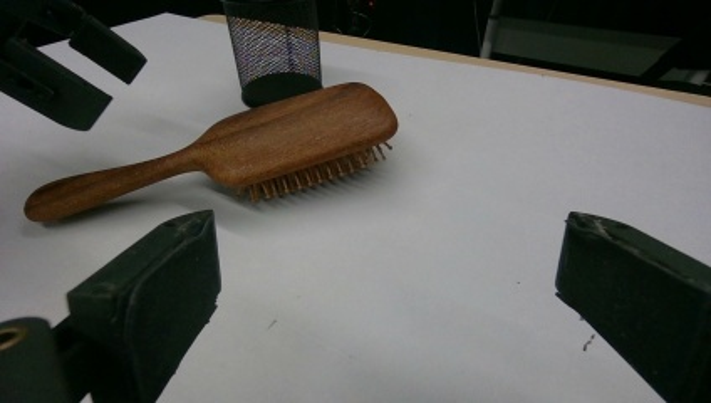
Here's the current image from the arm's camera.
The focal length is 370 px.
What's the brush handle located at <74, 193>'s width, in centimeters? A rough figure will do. 2 cm
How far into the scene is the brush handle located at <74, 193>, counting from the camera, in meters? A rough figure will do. 0.22 m
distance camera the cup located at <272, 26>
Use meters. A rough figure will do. 0.29 m
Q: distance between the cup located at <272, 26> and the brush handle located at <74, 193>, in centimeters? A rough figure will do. 19 cm
